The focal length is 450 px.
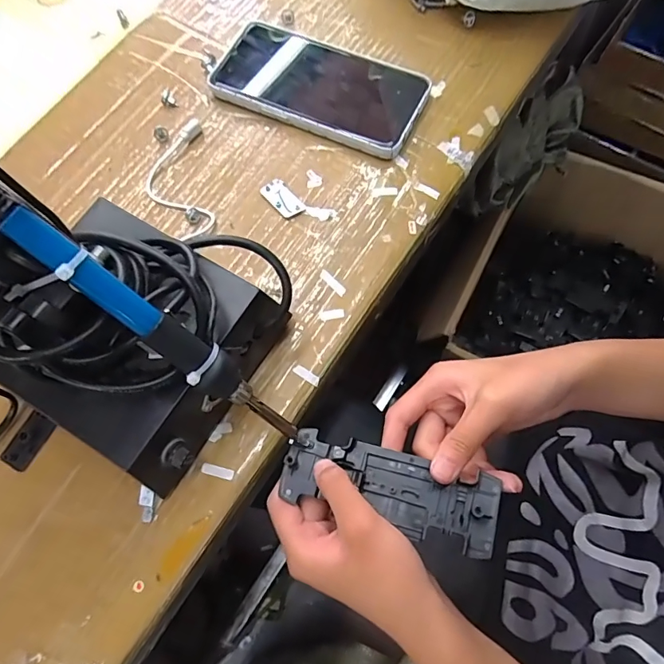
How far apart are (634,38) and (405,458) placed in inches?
32.35

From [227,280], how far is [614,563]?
13.85 inches

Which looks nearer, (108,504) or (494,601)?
(108,504)

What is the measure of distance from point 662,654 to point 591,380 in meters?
0.169

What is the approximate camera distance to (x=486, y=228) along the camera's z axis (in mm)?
800

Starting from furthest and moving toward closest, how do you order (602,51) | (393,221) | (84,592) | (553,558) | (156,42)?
(602,51) → (156,42) → (553,558) → (393,221) → (84,592)

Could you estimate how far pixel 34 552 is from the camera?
0.264m

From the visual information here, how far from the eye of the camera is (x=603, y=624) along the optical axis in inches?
12.41

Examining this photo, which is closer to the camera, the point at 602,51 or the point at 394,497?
the point at 394,497

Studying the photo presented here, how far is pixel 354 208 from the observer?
13.36 inches

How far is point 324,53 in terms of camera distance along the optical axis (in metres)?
0.379

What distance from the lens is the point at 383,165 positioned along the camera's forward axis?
0.352m

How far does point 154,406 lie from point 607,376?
0.272 m

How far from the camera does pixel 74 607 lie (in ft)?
0.830

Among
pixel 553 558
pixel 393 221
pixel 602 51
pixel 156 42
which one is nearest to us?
pixel 393 221

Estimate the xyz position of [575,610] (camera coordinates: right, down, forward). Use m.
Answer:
(0.194, 0.221, 0.341)

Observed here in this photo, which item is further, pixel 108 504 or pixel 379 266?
pixel 379 266

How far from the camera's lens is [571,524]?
0.375m

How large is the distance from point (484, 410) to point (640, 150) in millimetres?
819

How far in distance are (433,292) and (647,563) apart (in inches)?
23.40

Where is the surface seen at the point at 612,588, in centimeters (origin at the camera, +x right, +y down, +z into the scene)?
(21.0, 19.2, 32.2)

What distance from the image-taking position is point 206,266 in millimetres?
270

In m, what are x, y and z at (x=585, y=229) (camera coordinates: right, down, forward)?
(0.495, -0.198, 0.883)
